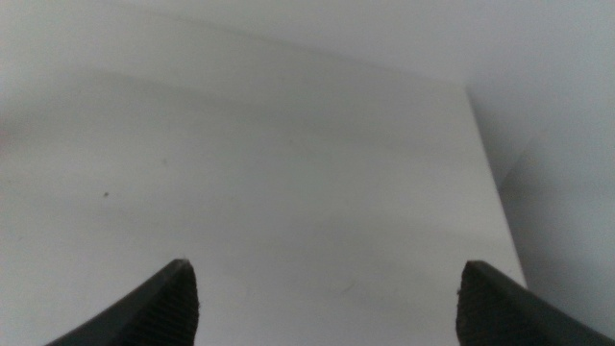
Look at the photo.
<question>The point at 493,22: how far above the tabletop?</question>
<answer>9.9 cm</answer>
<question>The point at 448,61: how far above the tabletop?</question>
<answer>3.5 cm</answer>
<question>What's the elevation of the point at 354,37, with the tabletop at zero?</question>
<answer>3.8 cm</answer>
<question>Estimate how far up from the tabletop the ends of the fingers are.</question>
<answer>17.3 cm</answer>
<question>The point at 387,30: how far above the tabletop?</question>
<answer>5.8 cm</answer>
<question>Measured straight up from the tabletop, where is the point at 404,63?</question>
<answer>1.7 cm</answer>
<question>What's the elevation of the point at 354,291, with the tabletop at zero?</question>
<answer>0.0 cm</answer>
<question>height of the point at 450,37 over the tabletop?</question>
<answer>6.8 cm</answer>
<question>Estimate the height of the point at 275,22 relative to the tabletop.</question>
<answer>3.2 cm</answer>
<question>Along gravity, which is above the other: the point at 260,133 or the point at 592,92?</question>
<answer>The point at 592,92</answer>
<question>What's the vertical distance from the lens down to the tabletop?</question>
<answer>27.2 cm</answer>
